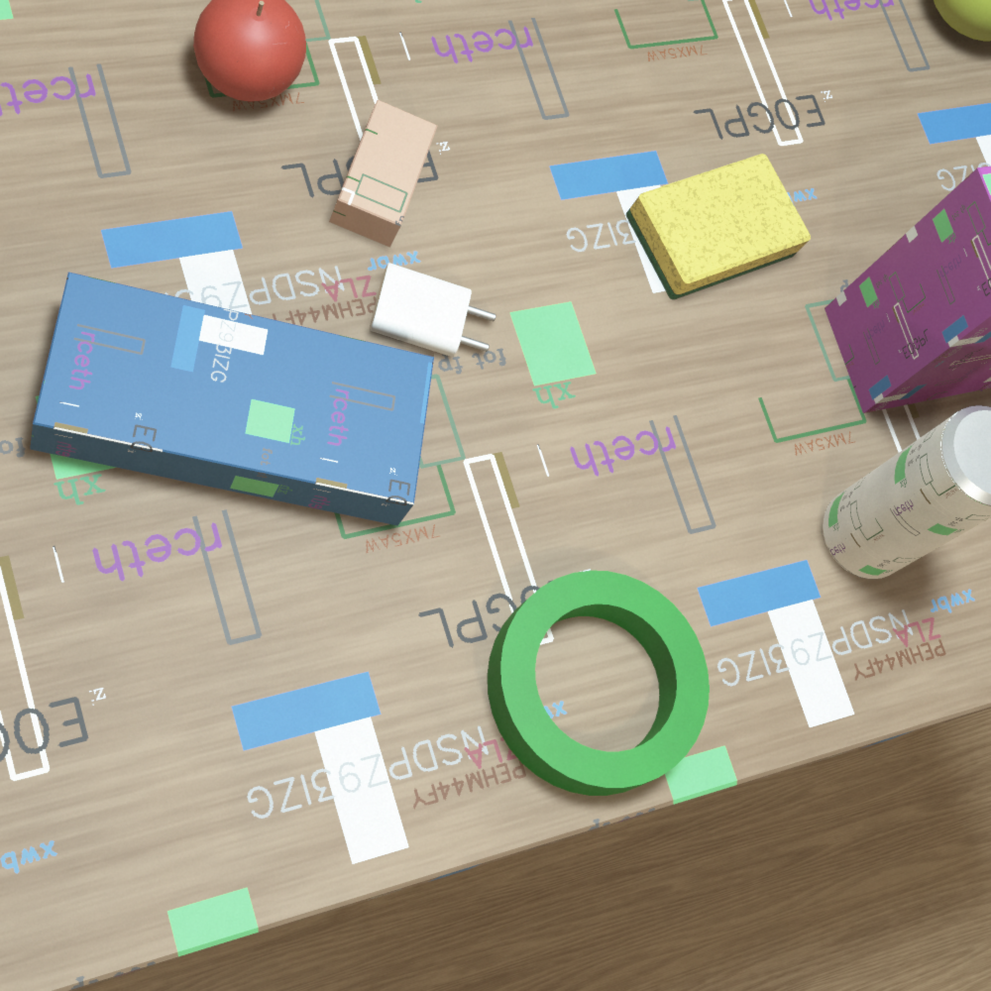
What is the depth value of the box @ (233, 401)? 81.7 centimetres.
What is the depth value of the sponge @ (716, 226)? 95.0 centimetres.
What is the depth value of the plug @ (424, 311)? 88.8 centimetres.
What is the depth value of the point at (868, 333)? 94.5 centimetres.
